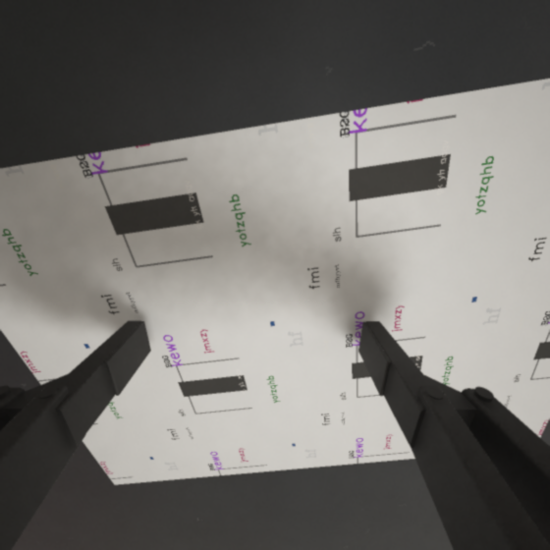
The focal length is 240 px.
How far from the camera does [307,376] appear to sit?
0.137 m

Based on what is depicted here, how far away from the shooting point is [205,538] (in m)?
0.216

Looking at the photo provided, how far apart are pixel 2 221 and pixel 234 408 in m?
0.143

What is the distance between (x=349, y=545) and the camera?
223mm

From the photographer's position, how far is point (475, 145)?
9.0cm

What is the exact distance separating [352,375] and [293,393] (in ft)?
0.116

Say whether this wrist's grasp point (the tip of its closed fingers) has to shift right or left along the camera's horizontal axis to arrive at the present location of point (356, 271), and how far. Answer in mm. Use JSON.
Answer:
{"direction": "right", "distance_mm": 47}

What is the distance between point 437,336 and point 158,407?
6.39 inches

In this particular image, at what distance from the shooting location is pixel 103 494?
0.186m

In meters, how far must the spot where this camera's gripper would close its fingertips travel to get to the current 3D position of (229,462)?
0.114

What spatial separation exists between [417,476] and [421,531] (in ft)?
0.286

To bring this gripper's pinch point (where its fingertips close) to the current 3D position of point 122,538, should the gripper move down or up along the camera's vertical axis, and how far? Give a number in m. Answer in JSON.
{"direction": "down", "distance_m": 0.203}

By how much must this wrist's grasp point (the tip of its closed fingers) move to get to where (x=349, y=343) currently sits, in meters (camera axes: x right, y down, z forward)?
(0.049, 0.006, 0.008)

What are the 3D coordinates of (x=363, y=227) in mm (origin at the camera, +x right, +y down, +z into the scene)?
(37, -20, 102)

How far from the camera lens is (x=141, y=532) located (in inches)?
8.31

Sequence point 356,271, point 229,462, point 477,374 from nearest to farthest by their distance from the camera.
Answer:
point 356,271
point 477,374
point 229,462

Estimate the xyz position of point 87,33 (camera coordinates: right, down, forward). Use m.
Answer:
(-0.059, -0.076, 0.077)

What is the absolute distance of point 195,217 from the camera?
0.330 feet

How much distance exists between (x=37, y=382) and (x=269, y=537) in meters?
0.229

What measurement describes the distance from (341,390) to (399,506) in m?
0.143

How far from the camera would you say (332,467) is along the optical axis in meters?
0.173

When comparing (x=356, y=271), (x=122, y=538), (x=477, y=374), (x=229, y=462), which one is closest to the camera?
(x=356, y=271)

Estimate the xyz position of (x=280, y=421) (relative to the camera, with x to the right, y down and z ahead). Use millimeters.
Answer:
(3, 92, 152)

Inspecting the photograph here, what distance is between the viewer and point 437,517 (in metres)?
0.202

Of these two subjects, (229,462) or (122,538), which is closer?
(229,462)

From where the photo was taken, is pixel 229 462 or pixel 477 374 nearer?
pixel 477 374

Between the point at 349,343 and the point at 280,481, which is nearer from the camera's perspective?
the point at 349,343
